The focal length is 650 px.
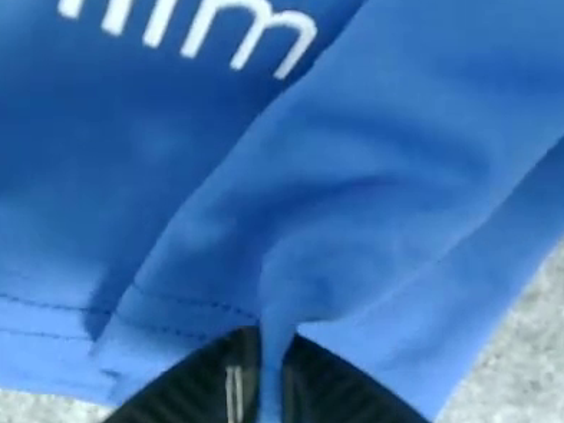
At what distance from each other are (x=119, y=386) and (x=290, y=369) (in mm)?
41

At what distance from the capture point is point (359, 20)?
0.117m

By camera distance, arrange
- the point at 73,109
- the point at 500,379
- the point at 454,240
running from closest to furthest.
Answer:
1. the point at 73,109
2. the point at 454,240
3. the point at 500,379

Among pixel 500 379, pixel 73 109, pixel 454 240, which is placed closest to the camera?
pixel 73 109

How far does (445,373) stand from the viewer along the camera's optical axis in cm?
15.0

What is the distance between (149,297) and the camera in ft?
0.420

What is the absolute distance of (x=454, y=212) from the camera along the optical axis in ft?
0.430

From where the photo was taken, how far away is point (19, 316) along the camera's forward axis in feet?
0.410

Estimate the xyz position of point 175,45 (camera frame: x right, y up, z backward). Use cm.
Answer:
(-1.8, 2.8, -11.2)

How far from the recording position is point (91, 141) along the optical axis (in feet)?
0.383

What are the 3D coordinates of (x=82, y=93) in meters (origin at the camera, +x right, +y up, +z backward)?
(-0.034, 0.020, -0.113)

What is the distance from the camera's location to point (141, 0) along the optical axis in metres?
0.110

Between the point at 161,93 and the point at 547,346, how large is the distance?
11.5 centimetres

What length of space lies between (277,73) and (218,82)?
0.011m

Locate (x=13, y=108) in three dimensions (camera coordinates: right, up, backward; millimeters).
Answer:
(-45, 17, -111)

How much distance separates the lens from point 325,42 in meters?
0.118

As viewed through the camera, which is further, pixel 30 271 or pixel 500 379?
pixel 500 379

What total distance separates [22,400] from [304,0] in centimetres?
10.7

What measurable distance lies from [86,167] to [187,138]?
1.9 centimetres

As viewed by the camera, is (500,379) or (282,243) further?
(500,379)

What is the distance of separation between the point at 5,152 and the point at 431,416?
0.374 ft

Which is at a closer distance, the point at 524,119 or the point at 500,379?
the point at 524,119

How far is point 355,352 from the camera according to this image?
145 millimetres
